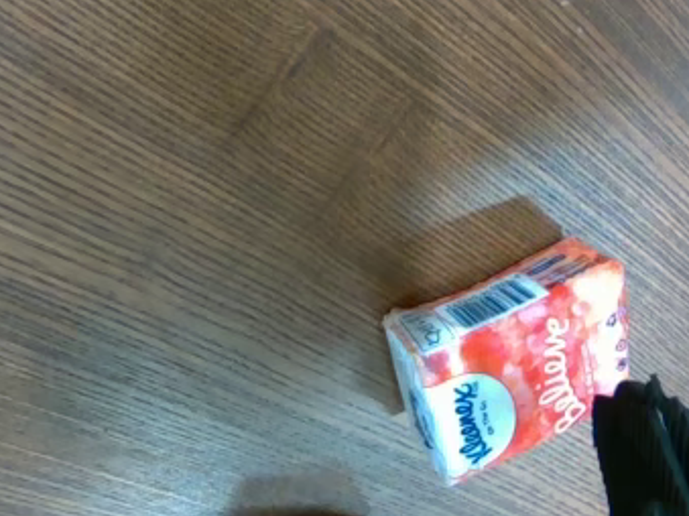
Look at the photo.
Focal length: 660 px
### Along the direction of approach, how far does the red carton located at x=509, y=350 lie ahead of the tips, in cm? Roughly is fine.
8

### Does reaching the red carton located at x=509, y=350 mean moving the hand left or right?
right

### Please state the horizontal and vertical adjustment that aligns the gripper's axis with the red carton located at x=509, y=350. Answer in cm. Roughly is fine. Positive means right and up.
[7, -6]

